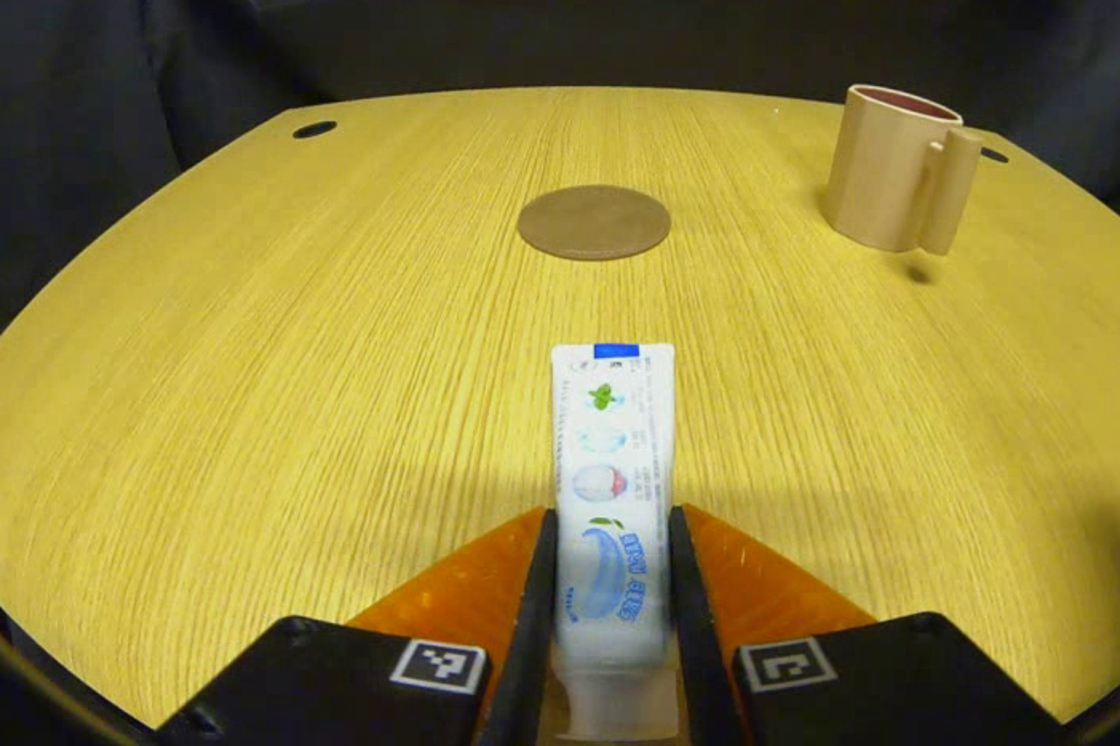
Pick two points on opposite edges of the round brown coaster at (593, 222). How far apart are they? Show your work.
True size ≈ 9.1 cm
Opposite edges: (518, 222), (671, 222)
Apparent size = 671 - 518 = 153 px
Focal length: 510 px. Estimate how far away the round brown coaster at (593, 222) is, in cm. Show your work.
Distance = focal length × true size / apparent size = 510 × 9.1 / 153 = 30.3 cm
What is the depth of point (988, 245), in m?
0.30
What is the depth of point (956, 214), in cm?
22.6
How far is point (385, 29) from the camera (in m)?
0.49
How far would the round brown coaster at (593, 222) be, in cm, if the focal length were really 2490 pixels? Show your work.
Distance = focal length × true size / apparent size = 2490 × 9.1 / 153 = 148.1 cm
